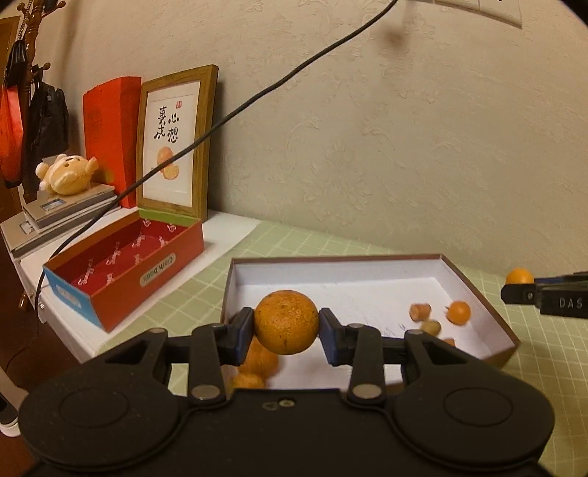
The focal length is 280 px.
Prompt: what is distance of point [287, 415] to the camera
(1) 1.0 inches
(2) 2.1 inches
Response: (2)

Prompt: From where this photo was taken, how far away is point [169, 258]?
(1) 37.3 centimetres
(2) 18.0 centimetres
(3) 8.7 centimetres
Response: (1)

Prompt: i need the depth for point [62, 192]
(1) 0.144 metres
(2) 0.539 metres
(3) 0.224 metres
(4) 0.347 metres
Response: (2)

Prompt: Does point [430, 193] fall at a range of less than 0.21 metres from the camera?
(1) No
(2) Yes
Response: (1)

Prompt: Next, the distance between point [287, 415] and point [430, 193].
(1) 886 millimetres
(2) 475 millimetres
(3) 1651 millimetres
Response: (2)

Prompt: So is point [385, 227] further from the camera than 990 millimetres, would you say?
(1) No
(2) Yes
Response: (1)

